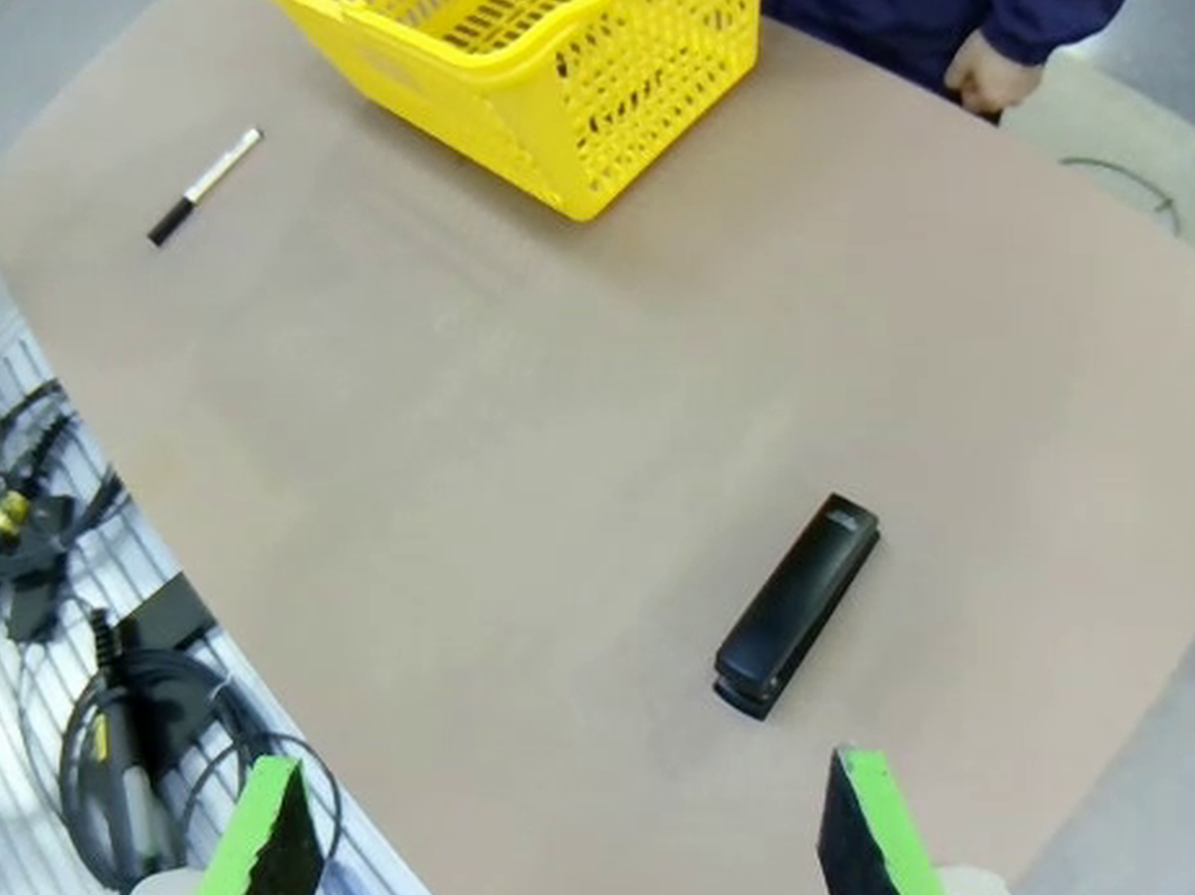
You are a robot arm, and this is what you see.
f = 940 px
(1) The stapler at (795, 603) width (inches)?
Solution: approximately 1.3 inches
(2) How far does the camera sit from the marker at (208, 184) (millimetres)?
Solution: approximately 832 millimetres
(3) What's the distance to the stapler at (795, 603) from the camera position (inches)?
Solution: approximately 17.3 inches
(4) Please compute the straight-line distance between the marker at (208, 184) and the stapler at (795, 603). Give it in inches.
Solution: approximately 26.9 inches
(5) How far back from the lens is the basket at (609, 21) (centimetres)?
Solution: approximately 48.1 centimetres
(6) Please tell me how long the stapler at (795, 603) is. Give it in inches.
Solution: approximately 4.6 inches
